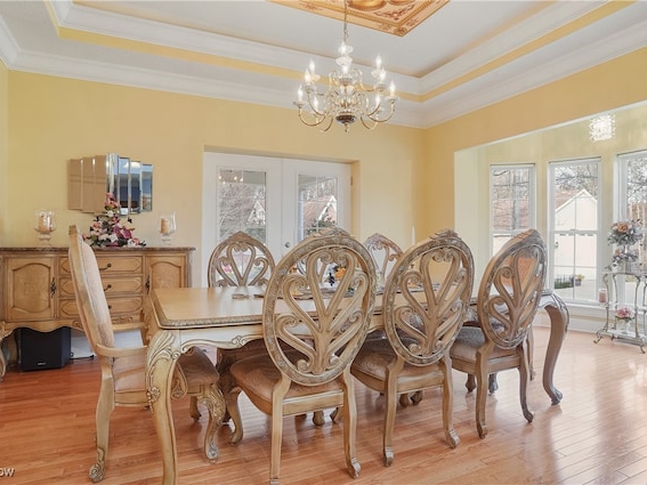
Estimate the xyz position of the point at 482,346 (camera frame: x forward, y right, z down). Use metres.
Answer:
(2.32, 0.91, 0.60)

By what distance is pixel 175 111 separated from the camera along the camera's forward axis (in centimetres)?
405

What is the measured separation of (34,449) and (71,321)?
135cm

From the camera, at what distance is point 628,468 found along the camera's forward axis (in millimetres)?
1929

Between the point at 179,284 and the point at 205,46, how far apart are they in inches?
86.7

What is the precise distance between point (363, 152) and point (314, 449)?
3.70 meters

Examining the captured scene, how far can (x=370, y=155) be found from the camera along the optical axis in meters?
5.06

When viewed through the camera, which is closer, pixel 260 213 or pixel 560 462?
pixel 560 462

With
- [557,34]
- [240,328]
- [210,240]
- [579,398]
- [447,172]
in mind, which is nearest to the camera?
[240,328]

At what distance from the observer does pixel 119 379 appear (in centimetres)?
180

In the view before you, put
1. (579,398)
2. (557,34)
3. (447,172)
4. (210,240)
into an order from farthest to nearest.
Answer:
1. (447,172)
2. (210,240)
3. (557,34)
4. (579,398)

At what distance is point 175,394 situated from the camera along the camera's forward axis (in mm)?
1821

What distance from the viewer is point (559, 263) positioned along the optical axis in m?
5.54

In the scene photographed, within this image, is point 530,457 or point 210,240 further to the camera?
point 210,240

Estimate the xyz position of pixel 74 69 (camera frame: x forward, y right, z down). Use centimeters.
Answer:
(363, -229, -159)

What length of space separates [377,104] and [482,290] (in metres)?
1.46

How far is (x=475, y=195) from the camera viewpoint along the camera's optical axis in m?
5.30

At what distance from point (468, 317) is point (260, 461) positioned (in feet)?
4.66

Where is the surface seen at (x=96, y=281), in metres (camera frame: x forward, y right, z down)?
(1.88, -1.08, 0.18)

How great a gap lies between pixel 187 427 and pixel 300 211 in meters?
2.94

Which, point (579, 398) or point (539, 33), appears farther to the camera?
point (539, 33)

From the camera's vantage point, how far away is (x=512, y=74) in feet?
13.4

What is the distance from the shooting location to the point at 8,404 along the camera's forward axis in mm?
2594
